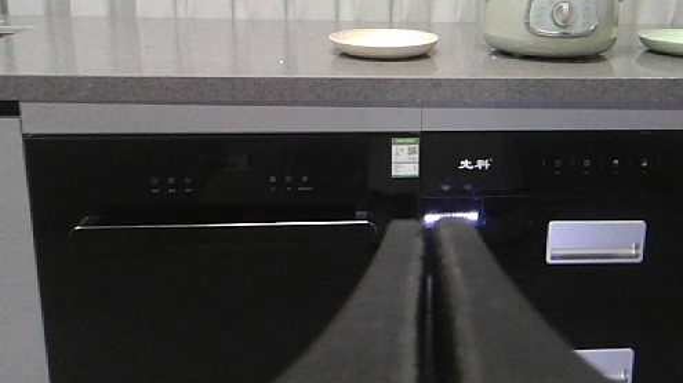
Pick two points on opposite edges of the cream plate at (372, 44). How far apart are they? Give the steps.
Real span: about 16.7 cm
Opposite edges: (334, 44), (433, 44)
Apparent span = 433 - 334 = 99 px
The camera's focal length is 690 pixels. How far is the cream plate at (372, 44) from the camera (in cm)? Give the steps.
Distance = focal length * real span / apparent span = 690 * 16.7 / 99 = 116.4 cm
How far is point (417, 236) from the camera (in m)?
0.11
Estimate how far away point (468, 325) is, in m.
0.08
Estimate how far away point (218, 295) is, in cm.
107.1
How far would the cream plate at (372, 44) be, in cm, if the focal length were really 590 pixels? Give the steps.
Distance = focal length * real span / apparent span = 590 * 16.7 / 99 = 99.5 cm
